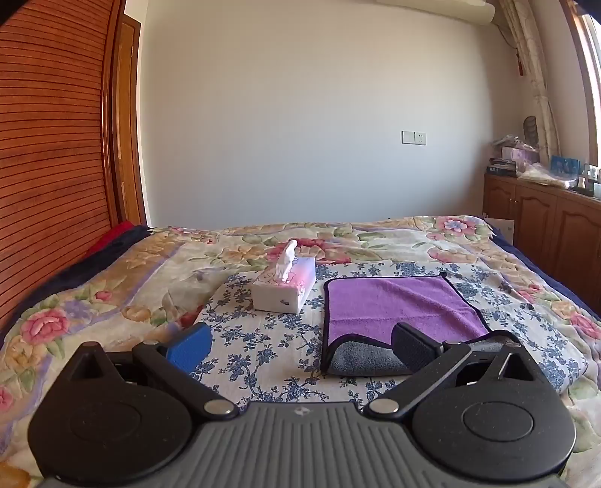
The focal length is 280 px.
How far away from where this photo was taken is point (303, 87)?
1501 mm

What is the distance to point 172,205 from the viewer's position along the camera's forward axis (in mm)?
1802

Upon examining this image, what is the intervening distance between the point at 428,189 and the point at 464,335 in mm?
1562

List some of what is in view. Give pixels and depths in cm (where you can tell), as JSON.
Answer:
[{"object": "slatted wooden headboard", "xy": [49, 169]}, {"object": "floral quilt", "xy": [112, 285], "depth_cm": 57.7}, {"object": "purple towel", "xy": [394, 304], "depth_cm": 48.4}]

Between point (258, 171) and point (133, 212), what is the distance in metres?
0.904

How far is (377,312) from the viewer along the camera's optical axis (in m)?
0.462

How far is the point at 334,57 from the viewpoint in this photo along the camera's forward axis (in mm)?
1418

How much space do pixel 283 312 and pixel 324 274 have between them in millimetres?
191

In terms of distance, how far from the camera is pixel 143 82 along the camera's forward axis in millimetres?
1456

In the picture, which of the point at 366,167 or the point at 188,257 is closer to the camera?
the point at 188,257

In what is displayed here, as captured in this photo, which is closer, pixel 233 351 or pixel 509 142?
pixel 233 351

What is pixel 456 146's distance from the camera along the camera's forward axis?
1.570 meters

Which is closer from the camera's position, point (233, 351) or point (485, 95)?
point (233, 351)

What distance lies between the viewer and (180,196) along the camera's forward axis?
1.774 meters

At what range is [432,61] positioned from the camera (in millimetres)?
1371

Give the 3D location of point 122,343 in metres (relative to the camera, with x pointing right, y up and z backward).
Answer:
(-0.327, -0.152, -0.414)

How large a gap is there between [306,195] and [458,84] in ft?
4.426

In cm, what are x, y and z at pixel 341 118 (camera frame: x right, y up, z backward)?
(23.8, 87.4, -156.9)
